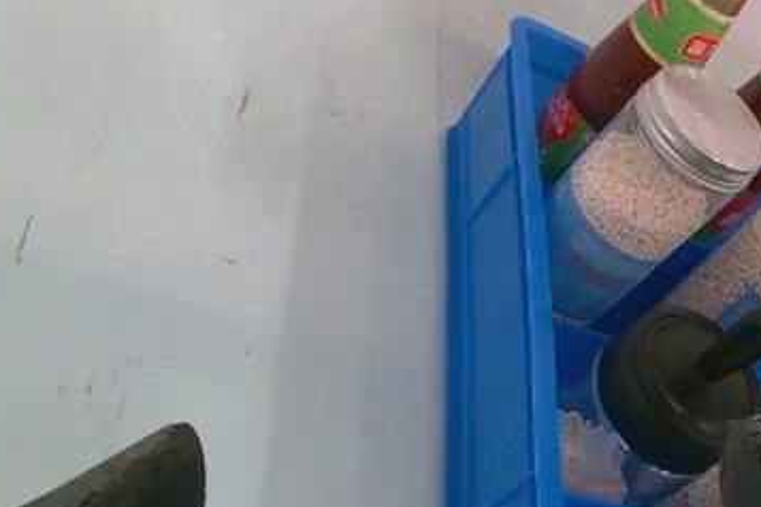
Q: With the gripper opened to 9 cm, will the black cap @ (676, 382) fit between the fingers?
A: yes
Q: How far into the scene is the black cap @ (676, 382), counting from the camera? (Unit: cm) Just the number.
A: 33.6
